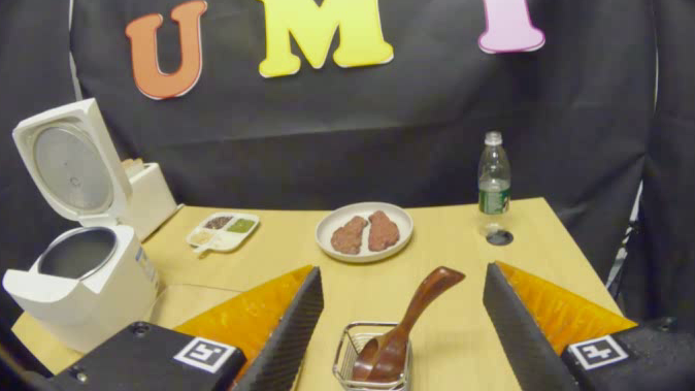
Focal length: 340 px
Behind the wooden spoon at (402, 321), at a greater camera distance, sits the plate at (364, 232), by 36.8 cm.
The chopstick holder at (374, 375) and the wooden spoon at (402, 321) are 7.6 cm apart.
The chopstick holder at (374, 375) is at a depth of 30.4 cm.
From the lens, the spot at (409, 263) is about 58.9 cm away.
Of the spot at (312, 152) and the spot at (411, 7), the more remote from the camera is the spot at (312, 152).
